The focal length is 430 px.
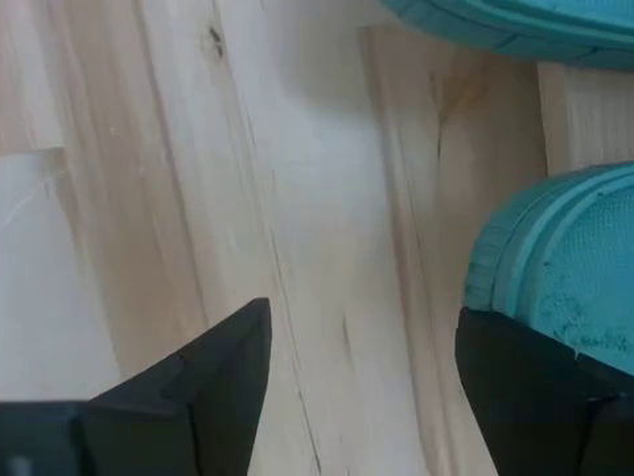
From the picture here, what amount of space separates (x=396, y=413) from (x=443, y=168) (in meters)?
0.103

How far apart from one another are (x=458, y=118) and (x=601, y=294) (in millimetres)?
90

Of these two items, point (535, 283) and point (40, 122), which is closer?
point (535, 283)

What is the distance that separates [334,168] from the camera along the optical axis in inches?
6.55

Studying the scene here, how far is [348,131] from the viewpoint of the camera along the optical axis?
166mm

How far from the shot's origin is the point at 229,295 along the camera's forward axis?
163 millimetres

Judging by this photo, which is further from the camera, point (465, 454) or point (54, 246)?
point (465, 454)

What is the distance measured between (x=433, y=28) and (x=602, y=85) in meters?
0.067

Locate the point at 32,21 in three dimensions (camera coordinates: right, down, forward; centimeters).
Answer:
(-9.6, -7.3, 14.4)

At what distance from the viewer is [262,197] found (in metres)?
0.162

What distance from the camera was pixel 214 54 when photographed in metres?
0.155

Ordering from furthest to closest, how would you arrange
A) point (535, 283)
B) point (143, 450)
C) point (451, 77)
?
point (451, 77) → point (535, 283) → point (143, 450)

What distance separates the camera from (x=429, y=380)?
0.181 meters

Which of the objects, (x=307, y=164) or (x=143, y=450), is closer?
(x=143, y=450)

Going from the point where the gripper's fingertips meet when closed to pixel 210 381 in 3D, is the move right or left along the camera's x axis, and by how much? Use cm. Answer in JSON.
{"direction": "left", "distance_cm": 2.8}

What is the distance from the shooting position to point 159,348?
16.0cm

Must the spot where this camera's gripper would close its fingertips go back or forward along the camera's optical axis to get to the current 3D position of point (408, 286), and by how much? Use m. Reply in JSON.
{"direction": "forward", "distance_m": 0.067}

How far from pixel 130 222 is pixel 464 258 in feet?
0.433

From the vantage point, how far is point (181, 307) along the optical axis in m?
0.161

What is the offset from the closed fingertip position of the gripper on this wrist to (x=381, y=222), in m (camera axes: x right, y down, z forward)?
(0.014, -0.025, 0.062)

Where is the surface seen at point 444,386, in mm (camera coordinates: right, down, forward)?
(55, 64, 182)

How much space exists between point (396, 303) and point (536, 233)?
8.5 cm

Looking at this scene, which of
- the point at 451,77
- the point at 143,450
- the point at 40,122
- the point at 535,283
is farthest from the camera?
the point at 451,77

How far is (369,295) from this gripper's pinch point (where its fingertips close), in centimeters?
6.5

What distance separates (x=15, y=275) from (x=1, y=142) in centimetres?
4.6

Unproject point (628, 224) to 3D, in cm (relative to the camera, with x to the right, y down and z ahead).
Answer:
(8.0, -0.4, 10.9)

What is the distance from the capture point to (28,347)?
0.500 ft
